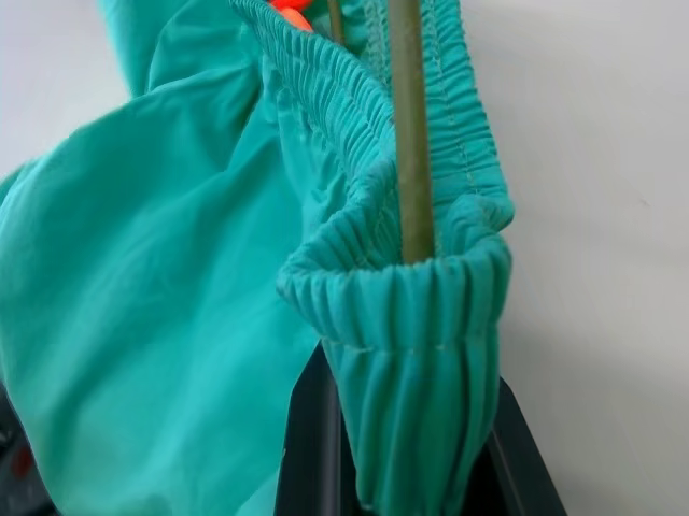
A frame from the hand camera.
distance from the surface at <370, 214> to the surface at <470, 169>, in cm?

3.9 centimetres

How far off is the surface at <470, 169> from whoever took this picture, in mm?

94 millimetres

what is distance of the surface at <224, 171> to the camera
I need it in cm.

15.4 centimetres

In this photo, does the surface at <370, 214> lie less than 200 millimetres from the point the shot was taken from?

yep

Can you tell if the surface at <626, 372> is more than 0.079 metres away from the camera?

yep

